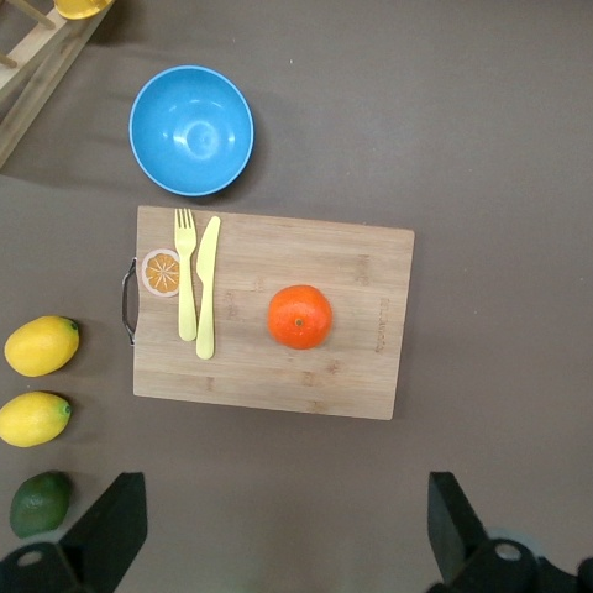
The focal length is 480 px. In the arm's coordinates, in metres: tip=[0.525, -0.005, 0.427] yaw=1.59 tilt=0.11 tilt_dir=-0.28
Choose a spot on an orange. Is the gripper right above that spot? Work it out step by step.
Orange: at (299, 309)
Going straight down, the gripper lands at: (321, 285)
Offset right in the image ≈ -0.022 m
Offset up in the image ≈ -0.017 m
Image right, in the arm's axes = (cos(yaw), sin(yaw)) = (cos(1.59), sin(1.59)) = (-0.019, 1.000)
Image up, in the arm's axes = (-sin(yaw), cos(yaw)) = (-1.000, -0.019)
Move = offset right × image right + offset up × image up = -0.022 × (-0.019, 1.000) + (-0.017) × (-1.000, -0.019) = (0.017, -0.022) m
Target = tip + move = (0.525, -0.005) + (0.017, -0.022) = (0.542, -0.027) m
Distance to move = √(0.017² + (-0.022)²) = 0.028 m
Lined up (within 0.02 m)? 0.028 ≥ 0.02, so no
